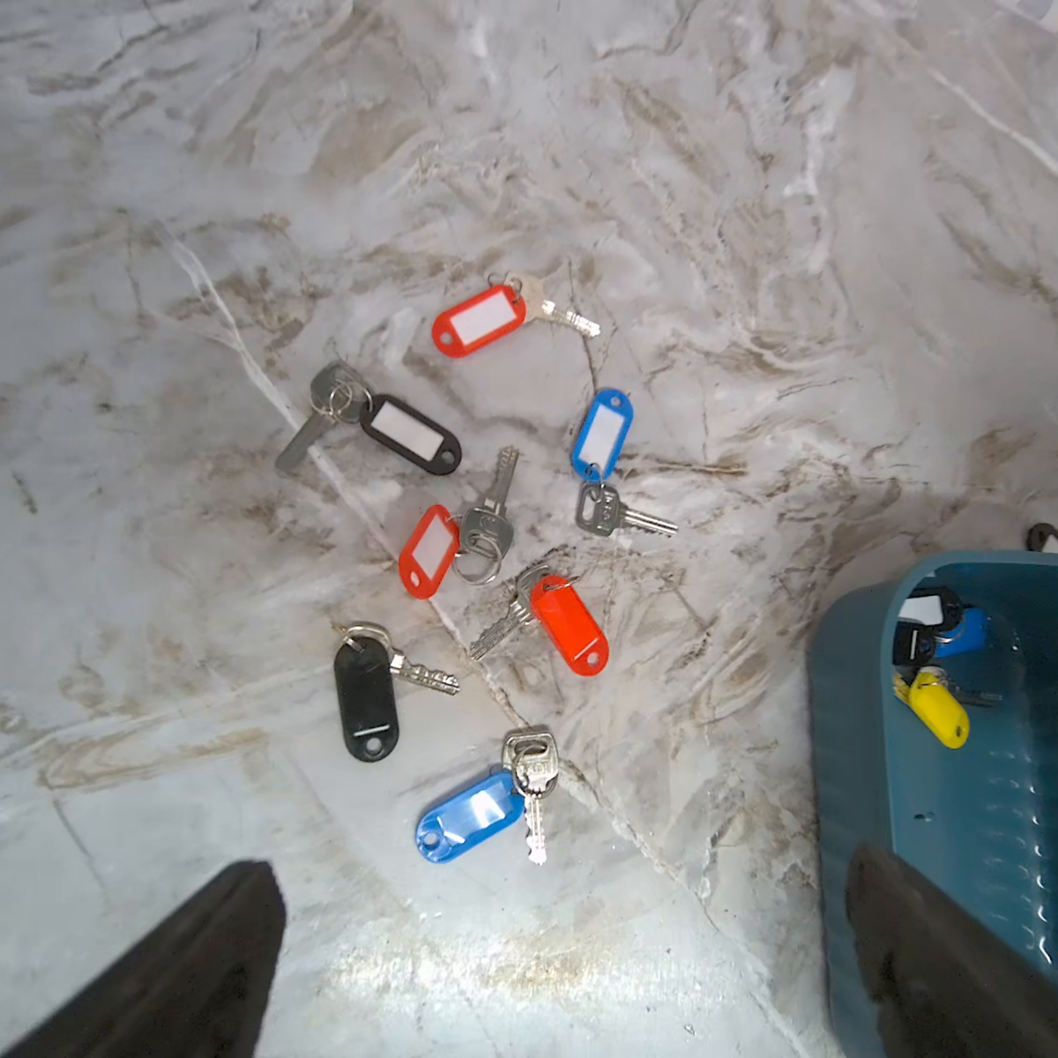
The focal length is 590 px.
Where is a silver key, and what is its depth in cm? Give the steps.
Position in the image: (601, 512)
Edge pixels: (577, 504), (676, 526)
Apparent size = sqrt((676 - 577)**2 + (526 - 504)**2) = 101 px
Real size ~ 5.2 cm
Distance = focal length * real size / apparent size = 590 * 5.2 / 101 = 30.4 cm
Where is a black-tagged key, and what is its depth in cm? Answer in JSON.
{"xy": [360, 663], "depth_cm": 24.9}
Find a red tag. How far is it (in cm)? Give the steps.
Position in the image: (472, 324)
Edge pixels: (436, 343), (523, 299)
Apparent size = sqrt((523 - 436)**2 + (343 - 299)**2) = 97 px
Real size ~ 4.8 cm
Distance = focal length * real size / apparent size = 590 * 4.8 / 97 = 29.2 cm
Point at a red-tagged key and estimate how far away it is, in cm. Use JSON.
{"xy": [430, 548], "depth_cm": 24.8}
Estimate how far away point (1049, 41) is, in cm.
43.8
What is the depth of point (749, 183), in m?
0.34
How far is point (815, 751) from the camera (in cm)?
29.7
